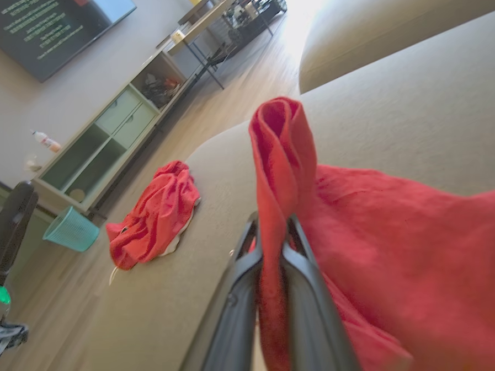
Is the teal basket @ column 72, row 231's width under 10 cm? no
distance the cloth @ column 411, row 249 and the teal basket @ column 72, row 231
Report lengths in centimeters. 200.2
